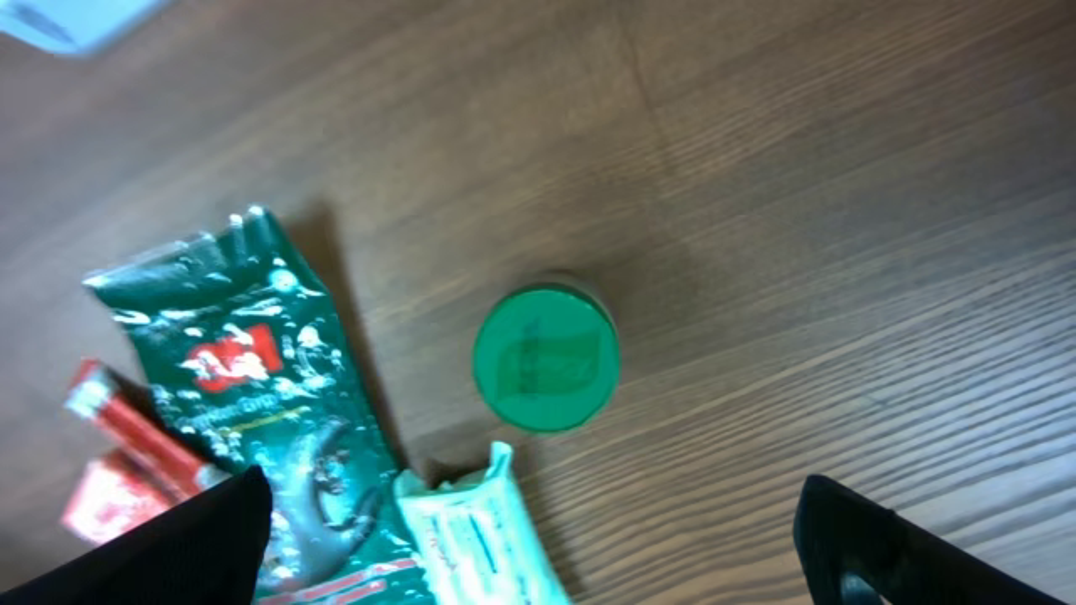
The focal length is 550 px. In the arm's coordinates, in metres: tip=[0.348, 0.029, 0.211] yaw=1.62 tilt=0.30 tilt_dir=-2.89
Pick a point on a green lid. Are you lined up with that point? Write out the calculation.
Green lid: pixel (547, 350)
Spot straight below the gripper: (555, 337)
Offset right in the image ≈ -0.003 m
Offset up in the image ≈ -0.006 m
Image right, in the arm's axes = (cos(yaw), sin(yaw)) = (cos(1.62), sin(1.62)) = (-0.049, 0.999)
Image up, in the arm's axes = (-sin(yaw), cos(yaw)) = (-0.999, -0.049)
Move = offset right × image right + offset up × image up = -0.003 × (-0.049, 0.999) + (-0.006) × (-0.999, -0.049) = (0.006, -0.003) m
New position = tip + move = (0.348, 0.029) + (0.006, -0.003) = (0.354, 0.026) m
Length of the move = √(0.006² + (-0.003)²) = 0.007 m
Lined up (within 0.02 m)? 0.007 < 0.02, so yes
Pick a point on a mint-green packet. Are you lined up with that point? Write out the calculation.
Mint-green packet: pixel (219, 301)
Spot straight below the gripper: (555, 337)
Offset right in the image ≈ -0.203 m
Offset up in the image ≈ 0.002 m
Image right, in the arm's axes = (cos(yaw), sin(yaw)) = (cos(1.62), sin(1.62)) = (-0.049, 0.999)
Image up, in the arm's axes = (-sin(yaw), cos(yaw)) = (-0.999, -0.049)
Move = offset right × image right + offset up × image up = -0.203 × (-0.049, 0.999) + 0.002 × (-0.999, -0.049) = (0.008, -0.203) m
New position = tip + move = (0.348, 0.029) + (0.008, -0.203) = (0.356, -0.174) m
Length of the move = √(0.008² + (-0.203)²) = 0.203 m
Lined up (within 0.02 m)? 0.203 ≥ 0.02, so no
